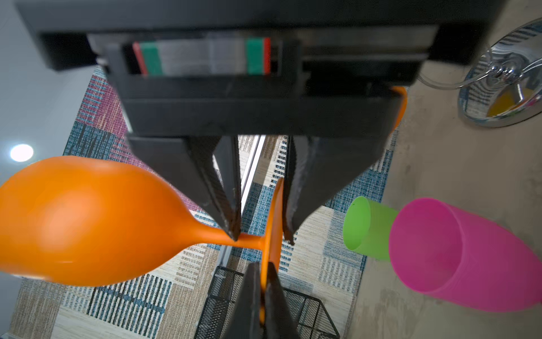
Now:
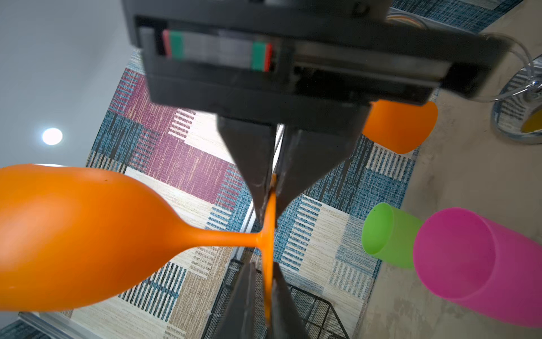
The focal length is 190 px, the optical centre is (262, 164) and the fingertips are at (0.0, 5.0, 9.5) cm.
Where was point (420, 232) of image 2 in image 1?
[394, 225]
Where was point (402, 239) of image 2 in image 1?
[378, 232]
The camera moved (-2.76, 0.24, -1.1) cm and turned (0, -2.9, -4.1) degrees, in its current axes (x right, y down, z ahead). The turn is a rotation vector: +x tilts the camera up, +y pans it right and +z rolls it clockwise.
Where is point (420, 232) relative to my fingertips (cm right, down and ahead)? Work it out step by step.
Match in image 1: (394, 225)
Lens distortion: small
Without the rotation = (394, 225) rotated by (0, 2.9, 4.1) degrees = (404, 237)
Disparity in x = 404 − 420 = -16 px
Pixels from centre = 404 − 262 = 142 px
Depth = (focal length × move right − pixels from centre × move ahead) ÷ disparity = (190 × (-2.76) − 142 × (-1.1)) ÷ (-16) = (-524.4 − (-156.2)) ÷ (-16) = -368.2 ÷ (-16) = 23.0 cm
Right of the camera ≈ 19.3 cm
Down from the camera ≈ 7.7 cm
Offset = (right, down, depth) − fingertips = (19.3, 7.7, 23.0) − (0.0, 5.0, 9.5) = (19.3, 2.7, 13.5) cm
Would closing now pinch that exact spot? no
